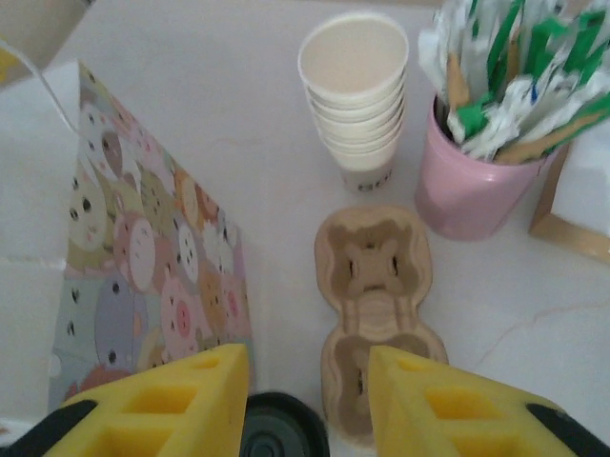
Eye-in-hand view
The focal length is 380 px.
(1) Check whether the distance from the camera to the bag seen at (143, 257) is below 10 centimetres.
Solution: no
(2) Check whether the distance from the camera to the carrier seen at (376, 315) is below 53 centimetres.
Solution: yes
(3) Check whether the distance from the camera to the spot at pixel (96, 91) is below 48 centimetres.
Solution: yes
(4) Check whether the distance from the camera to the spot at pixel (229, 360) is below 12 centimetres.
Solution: yes
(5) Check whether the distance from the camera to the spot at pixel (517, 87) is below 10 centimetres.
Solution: no
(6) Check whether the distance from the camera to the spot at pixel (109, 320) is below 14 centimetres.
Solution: no
